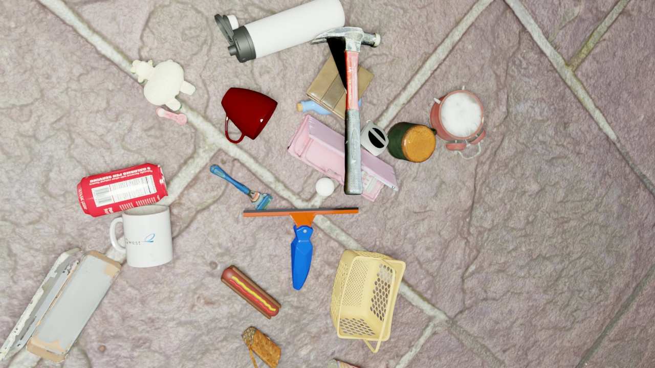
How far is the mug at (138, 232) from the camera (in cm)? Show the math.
Edges: (109, 236), (171, 236)
Actual size ≈ 11.7 cm
Size in pixels = 171 − 109 = 62 px
Focal length ≈ 470 px
Distance = focal length × actual size ÷ size in pixels = 470 × 11.7 ÷ 62 = 88.7 cm
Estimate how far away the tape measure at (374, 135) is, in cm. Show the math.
Edges: (361, 130), (386, 148)
Actual size ≈ 6.6 cm
Size in pixels = √((386 − 361)² + (148 − 130)²) = 31 px
Distance = focal length × actual size ÷ size in pixels = 470 × 6.6 ÷ 31 = 100.1 cm
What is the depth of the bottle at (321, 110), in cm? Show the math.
Edges: (297, 108), (360, 106)
Actual size ≈ 13.0 cm
Size in pixels = √((360 − 297)² + (108 − 106)²) = 63 px
Distance = focal length × actual size ÷ size in pixels = 470 × 13.0 ÷ 63 = 97.0 cm
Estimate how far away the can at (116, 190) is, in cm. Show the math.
Edges: (79, 199), (164, 179)
Actual size ≈ 16.1 cm
Size in pixels = √((164 − 79)² + (199 − 179)²) = 87 px
Distance = focal length × actual size ÷ size in pixels = 470 × 16.1 ÷ 87 = 87.0 cm
